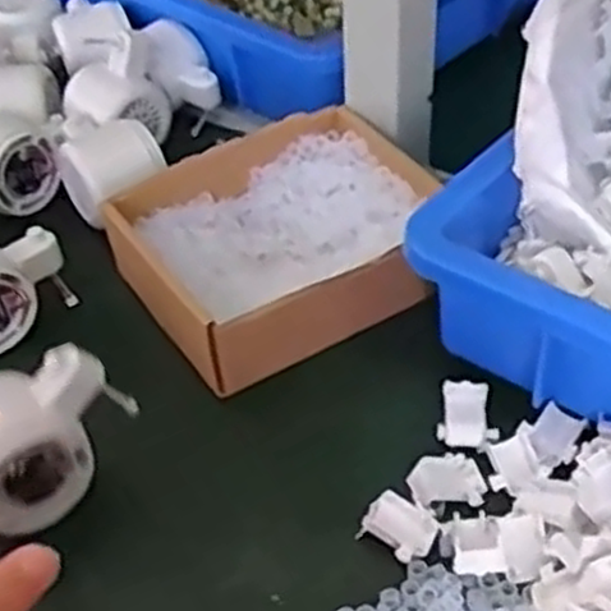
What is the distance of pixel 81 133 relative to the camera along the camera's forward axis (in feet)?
2.033

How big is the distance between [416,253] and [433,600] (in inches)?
6.13

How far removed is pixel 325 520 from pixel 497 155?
20.7 cm

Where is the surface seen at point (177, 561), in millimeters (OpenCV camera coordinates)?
(-57, 113, 419)

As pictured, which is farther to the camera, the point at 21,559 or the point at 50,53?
the point at 50,53

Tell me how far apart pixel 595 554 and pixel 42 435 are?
0.240m

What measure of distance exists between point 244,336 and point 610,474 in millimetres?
188

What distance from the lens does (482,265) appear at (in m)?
0.437

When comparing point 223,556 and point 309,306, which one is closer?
point 223,556

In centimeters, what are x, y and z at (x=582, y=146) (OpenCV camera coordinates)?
(15.3, -8.8, 52.7)

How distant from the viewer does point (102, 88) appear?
637mm

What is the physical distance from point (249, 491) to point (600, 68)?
0.315 meters

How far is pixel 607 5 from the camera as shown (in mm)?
552

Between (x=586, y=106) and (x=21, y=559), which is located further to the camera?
(x=586, y=106)

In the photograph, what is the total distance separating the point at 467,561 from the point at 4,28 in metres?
0.564

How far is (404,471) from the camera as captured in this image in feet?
1.477

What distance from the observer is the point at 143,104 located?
0.637 m

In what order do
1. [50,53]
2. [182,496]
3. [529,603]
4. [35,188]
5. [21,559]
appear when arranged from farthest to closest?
[50,53] → [35,188] → [182,496] → [529,603] → [21,559]

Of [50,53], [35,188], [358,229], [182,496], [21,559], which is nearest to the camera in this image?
[21,559]

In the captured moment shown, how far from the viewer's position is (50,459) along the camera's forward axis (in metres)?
0.424

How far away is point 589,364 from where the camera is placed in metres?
0.431

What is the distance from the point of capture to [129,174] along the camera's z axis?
566mm

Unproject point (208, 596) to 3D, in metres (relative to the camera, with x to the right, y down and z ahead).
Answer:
(-0.042, 0.125, 0.406)
